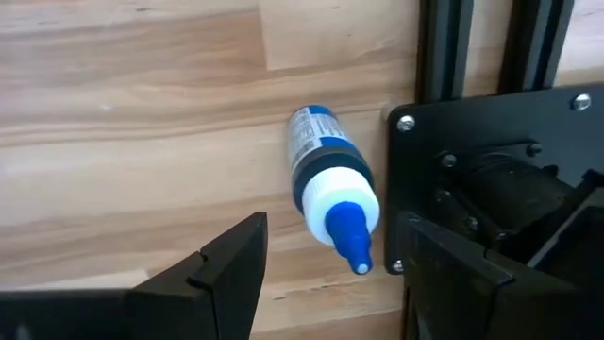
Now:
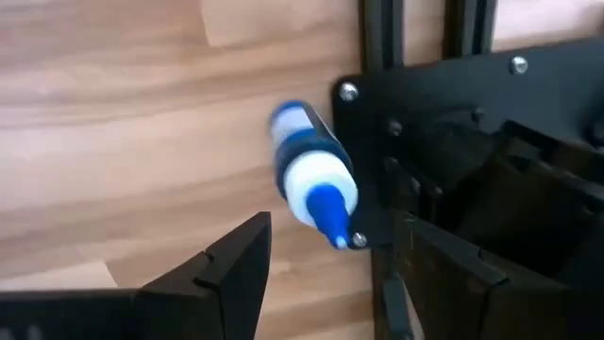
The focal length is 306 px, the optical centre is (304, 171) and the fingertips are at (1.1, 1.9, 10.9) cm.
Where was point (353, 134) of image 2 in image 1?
[405, 164]
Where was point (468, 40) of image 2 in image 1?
[531, 73]
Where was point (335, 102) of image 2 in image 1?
[391, 132]
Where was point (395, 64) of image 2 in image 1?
[454, 96]
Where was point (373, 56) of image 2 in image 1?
[432, 85]
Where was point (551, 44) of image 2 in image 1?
out of view
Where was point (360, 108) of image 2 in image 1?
[415, 138]
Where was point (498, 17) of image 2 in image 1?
[563, 52]
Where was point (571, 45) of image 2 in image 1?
out of view
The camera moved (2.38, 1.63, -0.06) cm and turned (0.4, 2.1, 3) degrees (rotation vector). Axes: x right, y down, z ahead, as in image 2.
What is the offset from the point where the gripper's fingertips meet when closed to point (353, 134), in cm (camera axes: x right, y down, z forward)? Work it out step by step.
Match in image 1: (405, 164)
Lens distortion: small
Corrected for the turn = (405, 164) rotated by (-0.4, -2.1, -3) degrees = (392, 161)
Disparity in x = 392 - 353 = 39 px
Pixels from centre = 392 - 304 = 88 px
Depth = (focal length × move right - pixels from centre × move ahead) / disparity = (306 × 2.38 - 88 × (-0.06)) / 39 = (728.28 - (-5.28)) / 39 = 733.56 / 39 = 18.8 cm
Right of the camera = (x - centre x) × depth / focal length = (353 - 304) × 18.8 / 306 = 3.0 cm
Down from the camera = (y - centre y) × depth / focal length = (134 - 171) × 18.8 / 306 = -2.3 cm
Offset = (right, down, depth) - fingertips = (3.0, -2.3, 18.8) - (1.1, 1.9, 10.9) = (1.9, -4.2, 7.9) cm
If I closed now, would that point be between the fingertips? no
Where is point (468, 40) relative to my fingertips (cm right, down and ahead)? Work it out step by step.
Match in image 1: (531, 73)
Lens distortion: small
Corrected for the turn = (531, 73) rotated by (-0.4, -2.1, -3) degrees = (508, 67)
Disparity in x = 508 - 468 = 40 px
Pixels from centre = 508 - 304 = 204 px
Depth = (focal length × move right - pixels from centre × move ahead) / disparity = (306 × 2.38 - 204 × (-0.06)) / 40 = (728.28 - (-12.24)) / 40 = 740.52 / 40 = 18.5 cm
Right of the camera ≈ 10.1 cm
Down from the camera ≈ -8.0 cm
Offset = (right, down, depth) - fingertips = (10.1, -8.0, 18.5) - (1.1, 1.9, 10.9) = (9.0, -9.9, 7.6) cm
If I closed now, would that point be between the fingertips? no
